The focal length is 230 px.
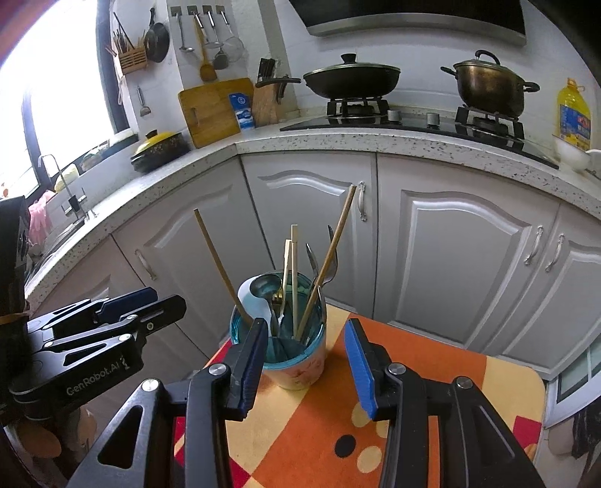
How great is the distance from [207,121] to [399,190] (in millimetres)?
814

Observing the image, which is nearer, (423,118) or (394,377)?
(394,377)

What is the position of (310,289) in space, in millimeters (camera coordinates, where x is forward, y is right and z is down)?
(287, 9, 29)

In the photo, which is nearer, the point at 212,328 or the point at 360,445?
the point at 360,445

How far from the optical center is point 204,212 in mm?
646

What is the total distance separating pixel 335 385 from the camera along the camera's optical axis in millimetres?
310

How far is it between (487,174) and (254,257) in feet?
2.656

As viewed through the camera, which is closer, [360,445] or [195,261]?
[360,445]

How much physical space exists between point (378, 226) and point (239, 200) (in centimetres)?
46.2

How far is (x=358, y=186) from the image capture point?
52.6cm

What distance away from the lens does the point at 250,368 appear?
84 mm

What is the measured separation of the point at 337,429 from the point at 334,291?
0.628 m

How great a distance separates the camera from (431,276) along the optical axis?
56.3cm

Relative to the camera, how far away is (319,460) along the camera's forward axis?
0.740 feet

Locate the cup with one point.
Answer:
(289, 360)

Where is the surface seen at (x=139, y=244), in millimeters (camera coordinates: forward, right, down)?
(495, -427, -56)

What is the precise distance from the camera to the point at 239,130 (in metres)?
0.895

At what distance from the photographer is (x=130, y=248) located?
47.6cm
